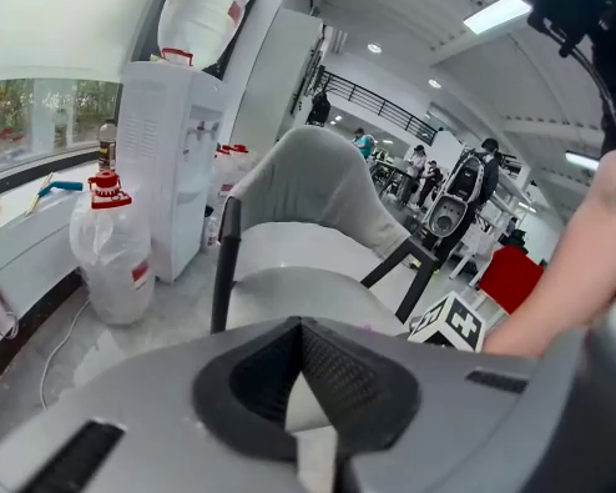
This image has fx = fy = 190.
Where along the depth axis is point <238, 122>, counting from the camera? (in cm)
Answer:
142.9 cm
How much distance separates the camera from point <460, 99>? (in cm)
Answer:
379.9 cm
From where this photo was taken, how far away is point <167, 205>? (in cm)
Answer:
54.5 cm
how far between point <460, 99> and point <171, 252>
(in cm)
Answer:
752.5 cm
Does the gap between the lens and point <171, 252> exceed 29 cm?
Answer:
Yes
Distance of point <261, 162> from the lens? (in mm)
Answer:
387 mm
